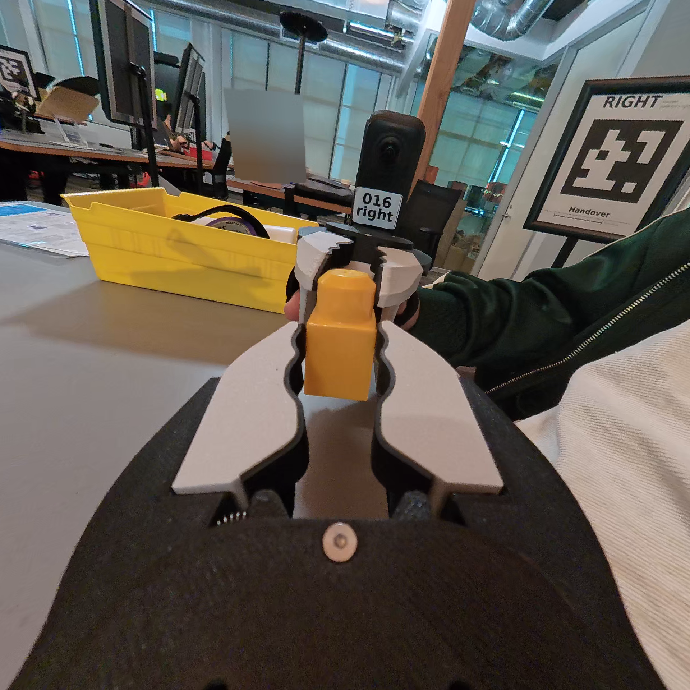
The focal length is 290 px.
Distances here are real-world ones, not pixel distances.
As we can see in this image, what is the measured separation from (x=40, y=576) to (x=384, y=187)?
308mm

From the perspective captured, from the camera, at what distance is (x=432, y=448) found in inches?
2.76

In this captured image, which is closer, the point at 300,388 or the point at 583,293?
the point at 300,388

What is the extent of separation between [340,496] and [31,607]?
151 millimetres

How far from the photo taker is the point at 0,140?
1493 millimetres

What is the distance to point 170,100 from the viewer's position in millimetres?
4509

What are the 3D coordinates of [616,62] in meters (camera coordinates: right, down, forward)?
(2.112, -2.199, 2.255)

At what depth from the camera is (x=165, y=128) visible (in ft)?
10.075

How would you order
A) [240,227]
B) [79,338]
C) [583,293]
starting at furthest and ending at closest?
[240,227], [583,293], [79,338]

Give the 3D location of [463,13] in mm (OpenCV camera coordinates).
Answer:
(829, -2320, 2026)

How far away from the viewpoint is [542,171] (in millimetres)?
2971

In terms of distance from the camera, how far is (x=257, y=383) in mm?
90

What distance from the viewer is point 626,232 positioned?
2.173 feet

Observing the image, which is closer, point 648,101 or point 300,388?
point 300,388

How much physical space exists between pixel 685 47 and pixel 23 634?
3.616 m

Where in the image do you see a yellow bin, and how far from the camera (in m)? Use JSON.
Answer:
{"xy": [179, 258], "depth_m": 0.364}

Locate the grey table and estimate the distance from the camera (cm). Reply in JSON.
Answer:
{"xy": [93, 373], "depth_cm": 24.5}

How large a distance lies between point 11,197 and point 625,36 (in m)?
4.594

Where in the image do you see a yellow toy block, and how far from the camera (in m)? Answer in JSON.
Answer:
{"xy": [339, 358], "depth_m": 0.131}

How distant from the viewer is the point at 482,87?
4.417 m

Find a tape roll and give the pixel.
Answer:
(224, 223)
